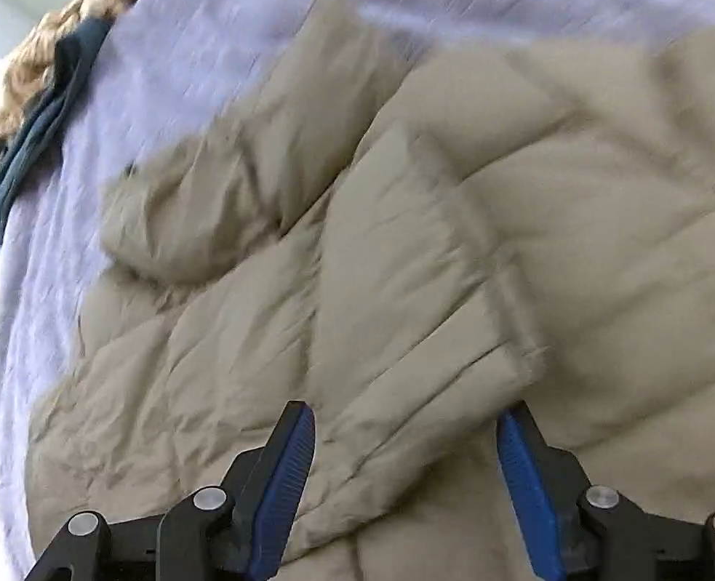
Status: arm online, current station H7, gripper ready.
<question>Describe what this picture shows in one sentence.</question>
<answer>A gripper with two black and blue fingers is positioned over a rumpled, quilted tan garment, which looks like a padded jacket, lying on a light purple cloth.</answer>
<question>The spot at pixel (604,331) or the spot at pixel (497,213): which one is nearer the camera?</question>
<answer>the spot at pixel (604,331)</answer>
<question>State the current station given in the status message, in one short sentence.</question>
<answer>The current station is H7.</answer>
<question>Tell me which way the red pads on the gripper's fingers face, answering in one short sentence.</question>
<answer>The pads on the gripper's fingers are blue, not red, and they face inward toward each other.</answer>
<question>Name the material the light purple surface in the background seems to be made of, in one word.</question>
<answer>Fabric</answer>
<question>Tell me the distance from the viewpoint to the spot at pixel (643,223).</question>
<answer>14.3 cm</answer>
